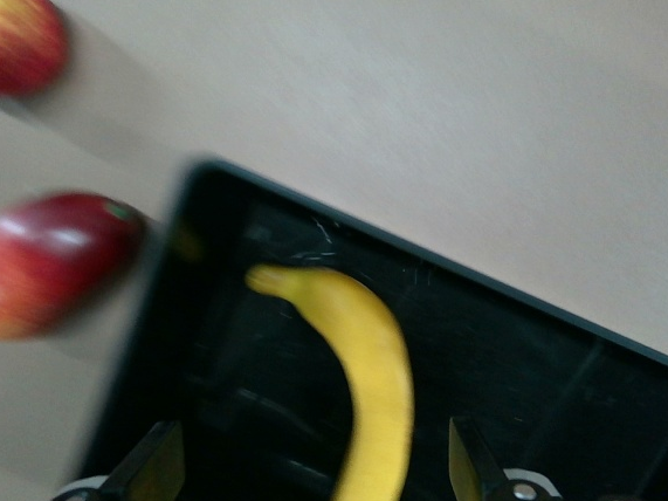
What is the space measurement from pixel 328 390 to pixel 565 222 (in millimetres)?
181

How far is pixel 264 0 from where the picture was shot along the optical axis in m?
0.27

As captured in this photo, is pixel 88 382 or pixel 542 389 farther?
pixel 88 382

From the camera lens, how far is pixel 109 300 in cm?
29.5

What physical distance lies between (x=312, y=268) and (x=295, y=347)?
0.172ft

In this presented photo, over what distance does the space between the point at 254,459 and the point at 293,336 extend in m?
0.09

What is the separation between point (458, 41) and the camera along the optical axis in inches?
10.22

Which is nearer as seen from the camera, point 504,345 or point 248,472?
point 504,345

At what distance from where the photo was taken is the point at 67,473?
0.32 m

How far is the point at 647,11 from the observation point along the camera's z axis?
9.84 inches

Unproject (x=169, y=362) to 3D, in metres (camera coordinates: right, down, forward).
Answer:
(-0.094, 0.064, 0.260)

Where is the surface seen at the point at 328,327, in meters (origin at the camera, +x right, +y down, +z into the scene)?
(-0.003, 0.043, 0.252)

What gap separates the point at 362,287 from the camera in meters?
0.26

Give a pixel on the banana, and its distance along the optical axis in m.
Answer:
(367, 382), 0.249 m

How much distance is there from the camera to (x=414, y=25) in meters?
0.26

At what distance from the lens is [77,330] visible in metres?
0.30

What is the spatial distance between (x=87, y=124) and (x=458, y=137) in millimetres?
226

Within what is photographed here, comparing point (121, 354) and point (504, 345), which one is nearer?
point (121, 354)
